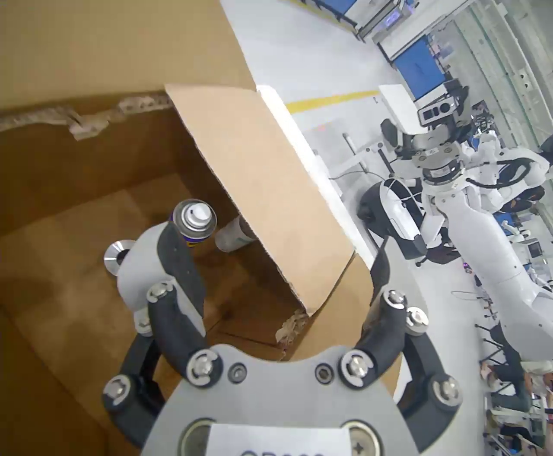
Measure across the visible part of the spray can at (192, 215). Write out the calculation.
True span ≈ 4.4 cm
Opposite edges: (183, 201), (207, 238)
Span in pixels = √((207 − 183)² + (238 − 201)²) = 44 px
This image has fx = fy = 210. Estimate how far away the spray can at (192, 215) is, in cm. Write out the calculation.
Distance = focal length × true span ÷ span in pixels = 210 × 4.4 ÷ 44 = 21.0 cm
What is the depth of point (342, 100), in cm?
260.3
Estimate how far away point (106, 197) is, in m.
0.244
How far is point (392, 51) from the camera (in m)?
5.377
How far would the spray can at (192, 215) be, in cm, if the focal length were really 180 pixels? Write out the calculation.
Distance = focal length × true span ÷ span in pixels = 180 × 4.4 ÷ 44 = 18.0 cm
